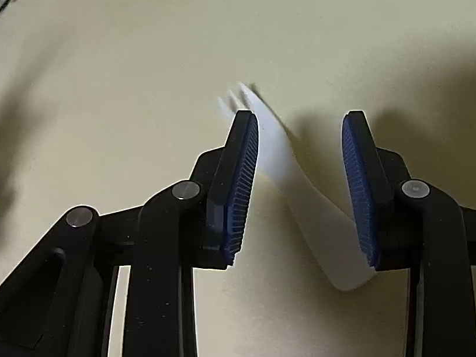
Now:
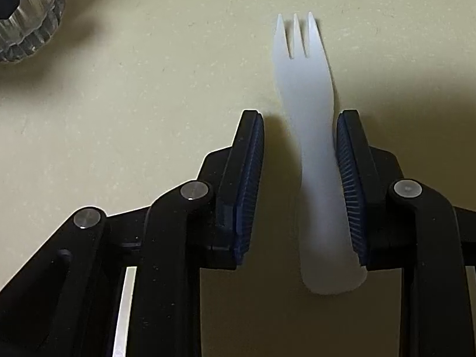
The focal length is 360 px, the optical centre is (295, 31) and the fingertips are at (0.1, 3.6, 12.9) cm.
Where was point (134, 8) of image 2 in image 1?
[28, 171]
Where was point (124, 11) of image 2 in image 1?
[25, 176]
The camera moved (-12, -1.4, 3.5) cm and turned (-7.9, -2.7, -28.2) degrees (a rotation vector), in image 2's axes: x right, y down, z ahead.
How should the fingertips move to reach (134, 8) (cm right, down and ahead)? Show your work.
In image 1: (28, 171)
Lens distortion: too large to triangulate
Estimated depth ~ 17.2 cm
Right of the camera ~ -8.3 cm
Down from the camera ~ -1.2 cm
Offset = (right, down, depth) - fingertips = (-8.3, -1.2, 17.2) - (0.1, 3.6, 12.9) = (-8.4, -4.8, 4.3) cm
Between the fingers? no
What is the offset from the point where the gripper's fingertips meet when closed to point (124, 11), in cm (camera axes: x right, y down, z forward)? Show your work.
In image 1: (25, 176)
Lens distortion: too large to triangulate
Estimated depth ~ 17.0 cm
Right of the camera ~ -8.8 cm
Down from the camera ~ -1.0 cm
Offset = (right, down, depth) - fingertips = (-8.8, -1.0, 17.0) - (0.1, 3.6, 12.9) = (-8.9, -4.6, 4.1) cm
Between the fingers? no
